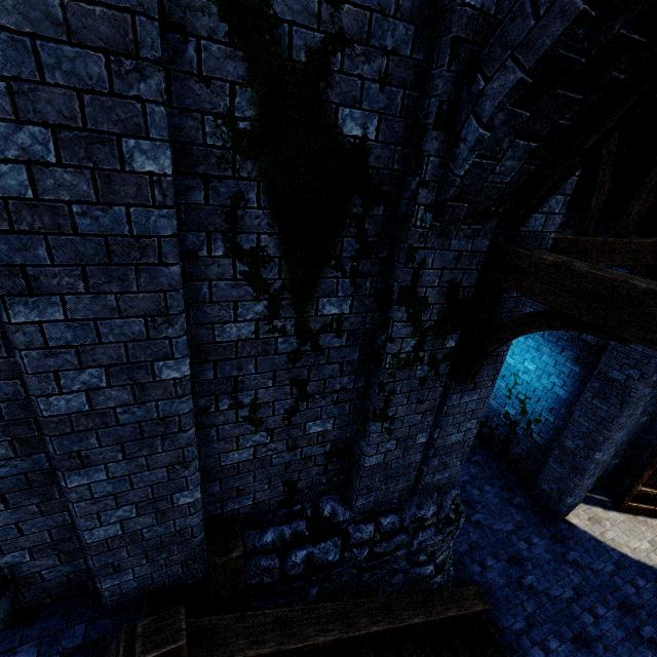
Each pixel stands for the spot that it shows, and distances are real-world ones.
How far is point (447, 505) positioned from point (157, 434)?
4.50m

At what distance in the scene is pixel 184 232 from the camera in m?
2.45

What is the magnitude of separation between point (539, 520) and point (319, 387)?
8.43m

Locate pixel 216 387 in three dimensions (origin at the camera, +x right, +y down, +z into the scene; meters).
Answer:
(-1.07, 0.56, 3.14)

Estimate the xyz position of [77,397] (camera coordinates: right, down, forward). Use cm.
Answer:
(-183, 50, 239)

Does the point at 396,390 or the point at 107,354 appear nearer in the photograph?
the point at 107,354

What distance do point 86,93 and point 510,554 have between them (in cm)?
1025

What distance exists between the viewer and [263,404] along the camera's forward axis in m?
3.45

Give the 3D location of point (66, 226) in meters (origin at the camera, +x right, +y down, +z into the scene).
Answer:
(-1.54, -0.60, 1.93)

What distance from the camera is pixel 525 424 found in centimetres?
928

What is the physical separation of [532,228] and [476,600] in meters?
6.58

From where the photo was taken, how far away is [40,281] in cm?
200

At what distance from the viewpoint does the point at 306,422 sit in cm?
381

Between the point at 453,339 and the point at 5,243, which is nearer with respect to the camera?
the point at 5,243

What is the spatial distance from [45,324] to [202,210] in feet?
4.16

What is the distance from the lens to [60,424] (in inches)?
95.7

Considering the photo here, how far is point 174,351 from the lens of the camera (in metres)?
2.52

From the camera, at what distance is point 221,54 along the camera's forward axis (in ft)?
6.84

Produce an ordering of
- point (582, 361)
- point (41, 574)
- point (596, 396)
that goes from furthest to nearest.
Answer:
point (582, 361) > point (596, 396) > point (41, 574)

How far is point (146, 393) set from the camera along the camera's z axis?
258 centimetres

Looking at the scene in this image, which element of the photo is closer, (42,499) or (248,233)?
(248,233)

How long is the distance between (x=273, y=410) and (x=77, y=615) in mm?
2954

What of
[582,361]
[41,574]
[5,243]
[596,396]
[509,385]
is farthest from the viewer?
[509,385]
